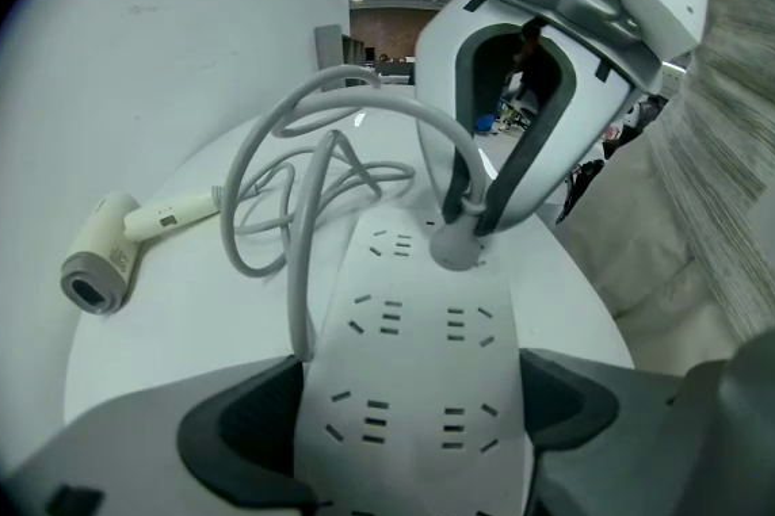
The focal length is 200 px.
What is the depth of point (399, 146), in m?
0.255
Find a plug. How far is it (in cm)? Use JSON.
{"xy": [454, 244], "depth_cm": 10.7}
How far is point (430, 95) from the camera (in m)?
0.067
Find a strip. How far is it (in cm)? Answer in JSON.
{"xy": [411, 308], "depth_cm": 9.9}
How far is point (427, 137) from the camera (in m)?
0.072
